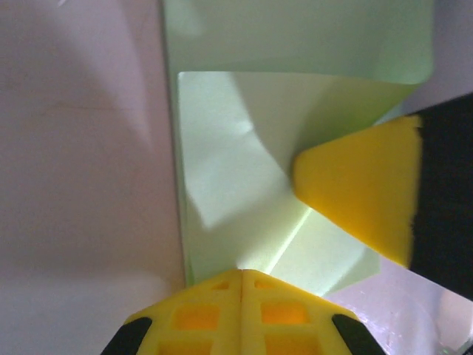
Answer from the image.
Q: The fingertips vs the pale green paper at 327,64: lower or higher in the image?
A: The fingertips are lower in the image.
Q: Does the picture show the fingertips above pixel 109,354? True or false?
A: True.
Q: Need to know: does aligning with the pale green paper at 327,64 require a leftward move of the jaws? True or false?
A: False.
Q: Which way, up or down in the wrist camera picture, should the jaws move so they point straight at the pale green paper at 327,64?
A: In the picture, up.
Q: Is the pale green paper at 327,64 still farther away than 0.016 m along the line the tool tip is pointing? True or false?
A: True.
